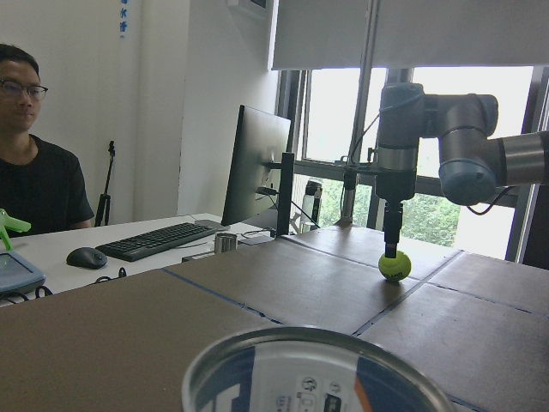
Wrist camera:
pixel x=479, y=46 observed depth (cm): 214.2
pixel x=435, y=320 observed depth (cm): 67.3
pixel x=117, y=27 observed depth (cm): 247.4
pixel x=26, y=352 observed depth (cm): 46.8
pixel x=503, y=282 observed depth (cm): 92.4
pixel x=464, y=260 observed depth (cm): 107.8
